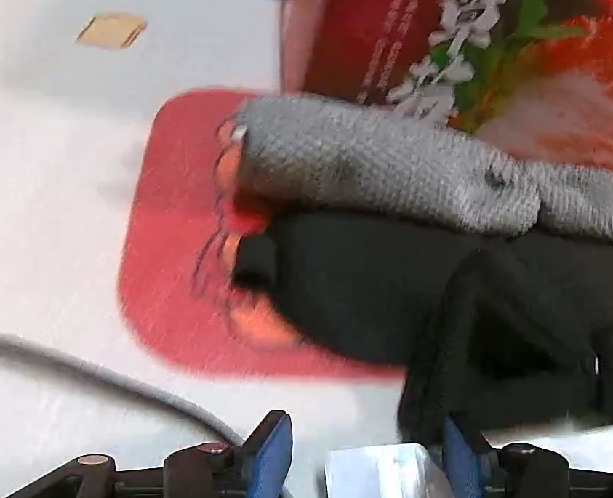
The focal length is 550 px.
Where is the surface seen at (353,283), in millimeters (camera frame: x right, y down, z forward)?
(18, 13, 209)

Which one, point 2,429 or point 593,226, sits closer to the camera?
point 2,429

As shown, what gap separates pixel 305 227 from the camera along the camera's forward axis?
22.3 cm

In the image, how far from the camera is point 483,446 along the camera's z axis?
4.21 inches

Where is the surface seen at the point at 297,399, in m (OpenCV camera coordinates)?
(-0.004, 0.051, 0.181)

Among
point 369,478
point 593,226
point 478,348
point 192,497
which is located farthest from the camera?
point 593,226

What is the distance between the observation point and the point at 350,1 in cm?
20.7

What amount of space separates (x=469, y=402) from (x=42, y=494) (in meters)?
0.136

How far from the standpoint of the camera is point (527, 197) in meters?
0.249

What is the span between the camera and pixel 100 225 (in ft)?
0.701

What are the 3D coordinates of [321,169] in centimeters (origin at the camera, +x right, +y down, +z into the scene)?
(0.6, -3.1, 21.3)

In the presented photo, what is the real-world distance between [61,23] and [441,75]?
0.833 ft

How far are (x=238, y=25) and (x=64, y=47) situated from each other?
0.122 metres

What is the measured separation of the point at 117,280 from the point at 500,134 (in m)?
0.194

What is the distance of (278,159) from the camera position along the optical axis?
206 millimetres

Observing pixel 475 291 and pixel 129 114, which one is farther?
pixel 129 114

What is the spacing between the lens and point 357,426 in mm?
179

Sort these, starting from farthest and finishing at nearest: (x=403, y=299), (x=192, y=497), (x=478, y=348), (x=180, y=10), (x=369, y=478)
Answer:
(x=180, y=10)
(x=403, y=299)
(x=478, y=348)
(x=369, y=478)
(x=192, y=497)

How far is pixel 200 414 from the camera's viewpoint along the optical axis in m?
0.170

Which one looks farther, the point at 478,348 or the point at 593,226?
the point at 593,226

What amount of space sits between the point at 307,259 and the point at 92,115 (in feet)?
0.465

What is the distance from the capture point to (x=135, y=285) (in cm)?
19.9

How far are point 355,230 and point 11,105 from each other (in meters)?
0.195
